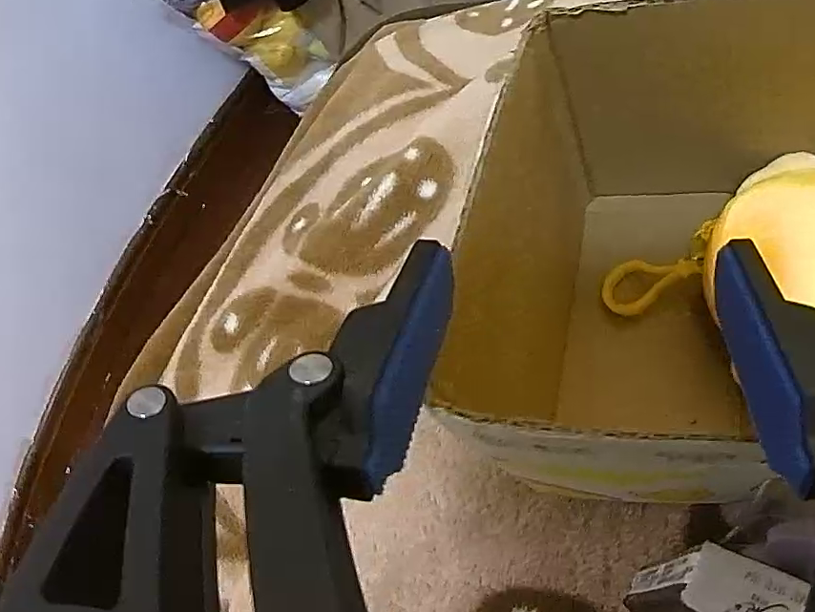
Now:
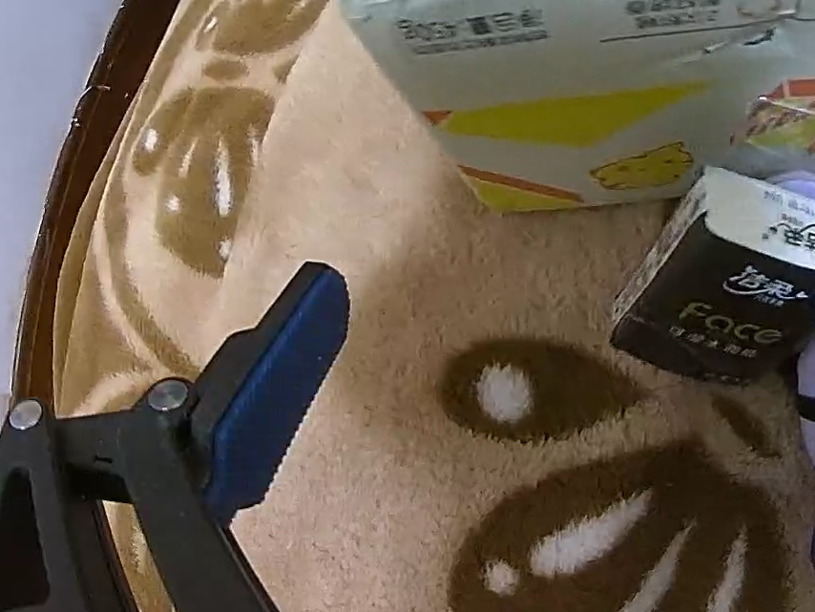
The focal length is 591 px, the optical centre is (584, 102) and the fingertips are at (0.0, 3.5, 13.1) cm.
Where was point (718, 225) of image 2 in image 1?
[690, 597]
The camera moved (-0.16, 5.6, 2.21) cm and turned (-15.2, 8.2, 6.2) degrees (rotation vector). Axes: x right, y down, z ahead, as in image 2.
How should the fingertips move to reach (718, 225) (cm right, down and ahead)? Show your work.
Same point in image 1: (690, 597)
Lens distortion: too large to triangulate
Depth ≈ 11.4 cm
Right of the camera ≈ 2.7 cm
Down from the camera ≈ 2.5 cm
From the fingertips = (right, down, depth) - fingertips = (2.7, 2.5, 11.4) - (0.0, 3.5, 13.1) = (2.7, -1.0, -1.7) cm
Would closing now pinch that exact spot? maybe
